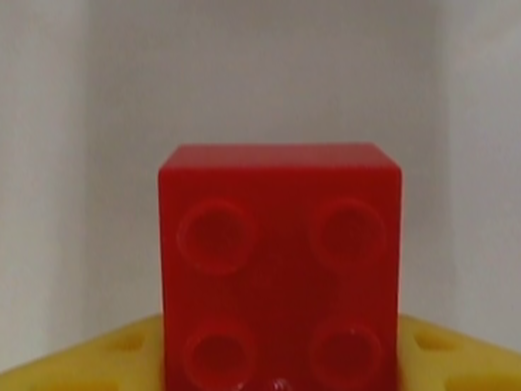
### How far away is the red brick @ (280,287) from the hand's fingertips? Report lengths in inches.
~1 inch

